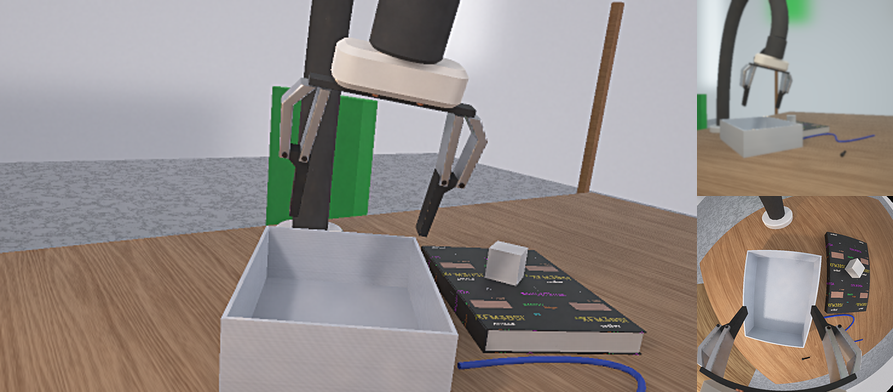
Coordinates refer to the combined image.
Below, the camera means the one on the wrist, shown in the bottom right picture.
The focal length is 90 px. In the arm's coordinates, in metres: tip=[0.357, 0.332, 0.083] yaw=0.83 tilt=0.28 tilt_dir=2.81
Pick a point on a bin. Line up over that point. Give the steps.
Bin: at (780, 295)
Spot straight below the gripper: (785, 298)
Offset right in the picture ~ -0.013 m
Offset up in the picture ~ 0.005 m
Picture right, in the arm's axes = (cos(yaw), sin(yaw)) = (cos(0.83), sin(0.83)) = (0.675, 0.738)
Picture up, in the arm's axes = (-sin(yaw), cos(yaw)) = (-0.738, 0.675)
Move = offset right * picture right + offset up * picture up = -0.013 * (0.675, 0.738) + 0.005 * (-0.738, 0.675) = (-0.012, -0.006) m
Goal = tip + move = (0.357, 0.332) + (-0.012, -0.006) = (0.345, 0.326) m
Length of the move = sqrt((-0.012)**2 + (-0.006)**2) = 0.013 m
Already lined up (within 0.02 m)? 0.013 < 0.02, so yes
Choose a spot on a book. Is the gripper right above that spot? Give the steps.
Book: at (840, 280)
Spot straight below the gripper: (785, 298)
Offset right in the picture ~ 0.142 m
Offset up in the picture ~ 0.047 m
Picture right, in the arm's axes = (cos(yaw), sin(yaw)) = (cos(0.83), sin(0.83)) = (0.675, 0.738)
Picture up, in the arm's axes = (-sin(yaw), cos(yaw)) = (-0.738, 0.675)
Move = offset right * picture right + offset up * picture up = 0.142 * (0.675, 0.738) + 0.047 * (-0.738, 0.675) = (0.061, 0.137) m
Goal = tip + move = (0.357, 0.332) + (0.061, 0.137) = (0.418, 0.469) m
Length of the move = sqrt(0.061**2 + 0.137**2) = 0.150 m
Lined up (within 0.02 m)? 0.150 >= 0.02, so no
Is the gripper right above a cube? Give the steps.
Cube: at (855, 268)
Spot straight below the gripper: (785, 298)
Offset right in the picture ~ 0.167 m
Offset up in the picture ~ 0.077 m
Picture right, in the arm's axes = (cos(yaw), sin(yaw)) = (cos(0.83), sin(0.83)) = (0.675, 0.738)
Picture up, in the arm's axes = (-sin(yaw), cos(yaw)) = (-0.738, 0.675)
Move = offset right * picture right + offset up * picture up = 0.167 * (0.675, 0.738) + 0.077 * (-0.738, 0.675) = (0.056, 0.175) m
Goal = tip + move = (0.357, 0.332) + (0.056, 0.175) = (0.413, 0.507) m
Length of the move = sqrt(0.056**2 + 0.175**2) = 0.184 m
Lined up (within 0.02 m)? 0.184 >= 0.02, so no
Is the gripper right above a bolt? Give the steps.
Bolt: at (805, 358)
Spot straight below the gripper: (785, 298)
Offset right in the picture ~ 0.072 m
Offset up in the picture ~ -0.225 m
Picture right, in the arm's axes = (cos(yaw), sin(yaw)) = (cos(0.83), sin(0.83)) = (0.675, 0.738)
Picture up, in the arm's axes = (-sin(yaw), cos(yaw)) = (-0.738, 0.675)
Move = offset right * picture right + offset up * picture up = 0.072 * (0.675, 0.738) + (-0.225) * (-0.738, 0.675) = (0.215, -0.099) m
Goal = tip + move = (0.357, 0.332) + (0.215, -0.099) = (0.572, 0.233) m
Length of the move = sqrt(0.215**2 + (-0.099)**2) = 0.237 m
Lined up (within 0.02 m)? 0.237 >= 0.02, so no
